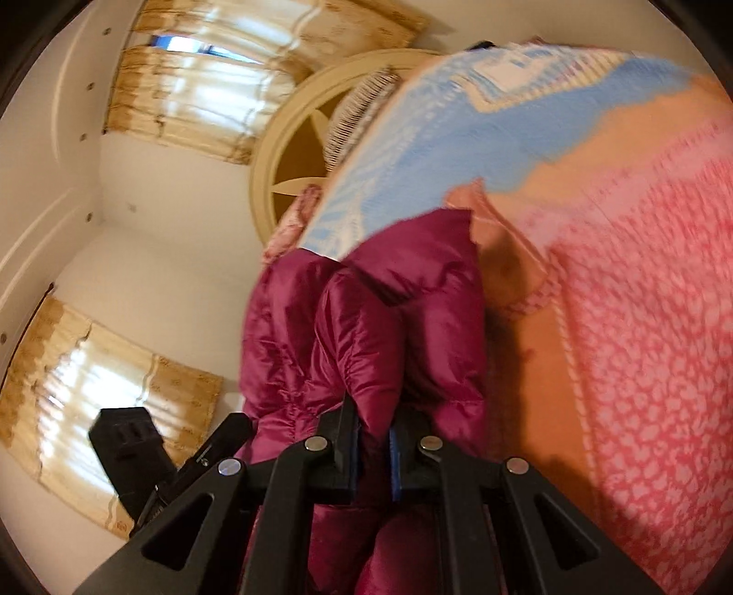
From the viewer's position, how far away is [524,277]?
4.86 inches

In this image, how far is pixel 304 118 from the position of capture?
1.302 metres

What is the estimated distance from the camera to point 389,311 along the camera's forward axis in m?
0.113

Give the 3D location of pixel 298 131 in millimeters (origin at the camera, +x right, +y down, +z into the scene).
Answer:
(-415, -1081, 1369)

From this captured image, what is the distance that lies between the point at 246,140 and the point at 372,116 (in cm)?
96.0

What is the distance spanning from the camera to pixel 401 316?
4.55 inches

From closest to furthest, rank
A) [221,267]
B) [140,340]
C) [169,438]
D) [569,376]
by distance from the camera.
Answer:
[569,376]
[169,438]
[140,340]
[221,267]

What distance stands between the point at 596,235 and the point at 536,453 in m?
0.096

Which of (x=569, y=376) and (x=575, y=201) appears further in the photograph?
(x=575, y=201)

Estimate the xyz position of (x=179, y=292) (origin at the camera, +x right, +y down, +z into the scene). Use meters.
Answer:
(-1.634, -0.190, 2.022)

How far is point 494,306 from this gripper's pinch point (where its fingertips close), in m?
0.075

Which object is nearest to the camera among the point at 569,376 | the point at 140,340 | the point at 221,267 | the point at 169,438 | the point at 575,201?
the point at 569,376

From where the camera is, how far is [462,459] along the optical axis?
6.7 centimetres

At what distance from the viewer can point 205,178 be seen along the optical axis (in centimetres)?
160.6

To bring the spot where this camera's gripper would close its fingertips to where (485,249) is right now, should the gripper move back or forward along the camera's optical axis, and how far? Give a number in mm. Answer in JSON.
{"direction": "forward", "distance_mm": 26}

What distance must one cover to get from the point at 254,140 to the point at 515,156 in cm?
186.2

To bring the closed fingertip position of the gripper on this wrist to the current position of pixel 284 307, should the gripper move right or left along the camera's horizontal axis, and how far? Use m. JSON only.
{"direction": "left", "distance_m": 0.036}

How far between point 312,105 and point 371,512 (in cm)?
173.3

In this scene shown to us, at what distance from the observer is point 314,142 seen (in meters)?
1.427

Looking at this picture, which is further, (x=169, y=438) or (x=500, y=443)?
(x=169, y=438)

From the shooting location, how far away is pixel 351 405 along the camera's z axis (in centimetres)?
9.4

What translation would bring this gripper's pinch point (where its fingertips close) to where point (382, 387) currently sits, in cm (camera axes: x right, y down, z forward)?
(0.4, -1.1, -3.6)

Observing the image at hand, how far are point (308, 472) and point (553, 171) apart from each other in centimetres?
19.0

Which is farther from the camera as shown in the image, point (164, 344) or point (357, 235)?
point (164, 344)

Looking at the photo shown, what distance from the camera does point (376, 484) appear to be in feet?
0.282

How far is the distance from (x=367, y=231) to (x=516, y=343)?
1.050 feet

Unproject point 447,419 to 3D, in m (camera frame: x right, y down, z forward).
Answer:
(0.029, 0.038, 0.095)
